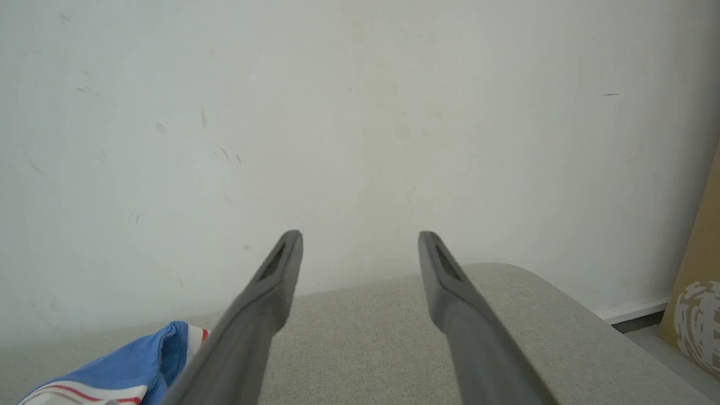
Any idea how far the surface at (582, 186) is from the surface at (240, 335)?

Approx. 26.5 inches.

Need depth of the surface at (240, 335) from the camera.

Approx. 2.8 inches.

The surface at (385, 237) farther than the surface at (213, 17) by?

Approx. 5.6 inches.

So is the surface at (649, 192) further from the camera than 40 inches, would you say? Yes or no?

No.

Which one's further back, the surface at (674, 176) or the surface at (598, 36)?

The surface at (674, 176).

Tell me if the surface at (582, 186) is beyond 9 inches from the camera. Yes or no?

Yes.

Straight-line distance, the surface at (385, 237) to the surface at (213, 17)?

Approx. 16.6 inches.

